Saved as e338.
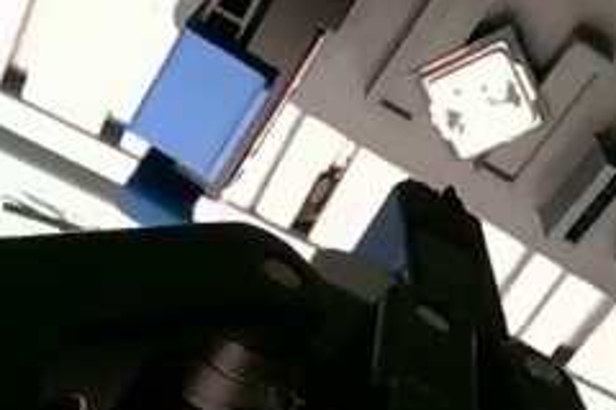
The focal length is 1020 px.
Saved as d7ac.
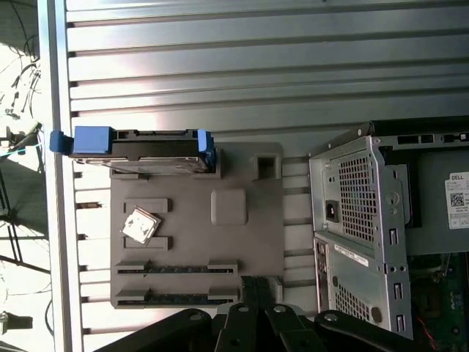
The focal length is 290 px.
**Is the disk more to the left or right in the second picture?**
left

